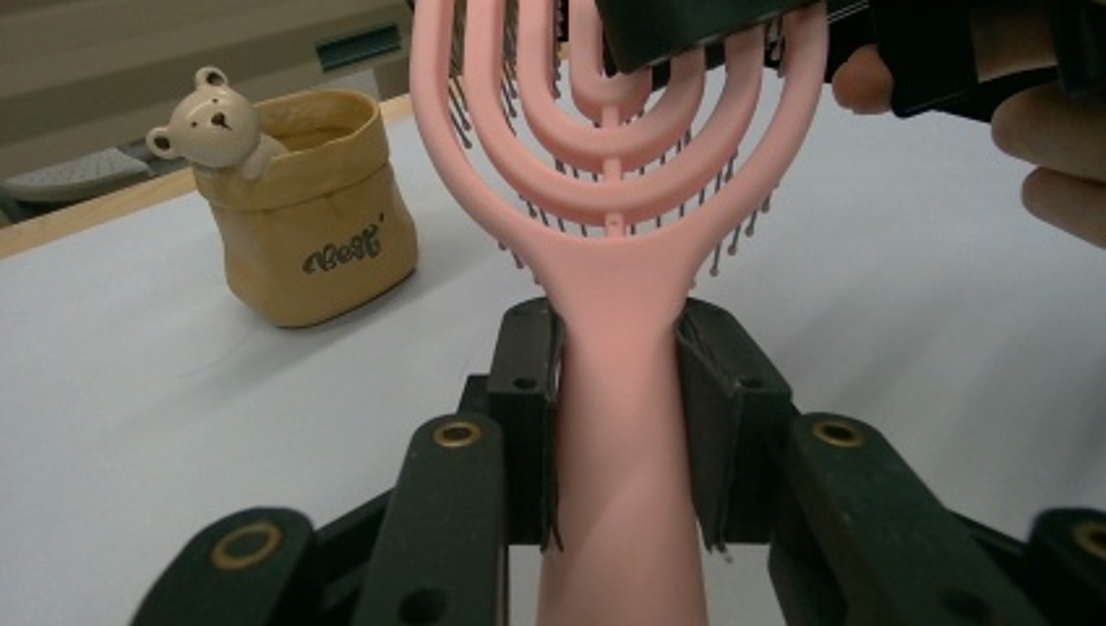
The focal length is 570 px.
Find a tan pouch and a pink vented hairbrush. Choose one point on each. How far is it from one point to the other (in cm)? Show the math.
Tan pouch: at (316, 225), depth ≈ 22.3 cm
Pink vented hairbrush: at (635, 183), depth ≈ 8.6 cm
Difference in the image plane ≈ 10.7 cm
Depth difference = 22.3 - 8.6 = 13.7 cm
Straight-line distance = √(difference in the image plane² + depth difference²) = √(10.7² + 13.7²) = 17.4 cm
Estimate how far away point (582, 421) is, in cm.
8.3
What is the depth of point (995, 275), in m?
0.248
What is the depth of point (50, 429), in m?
0.218
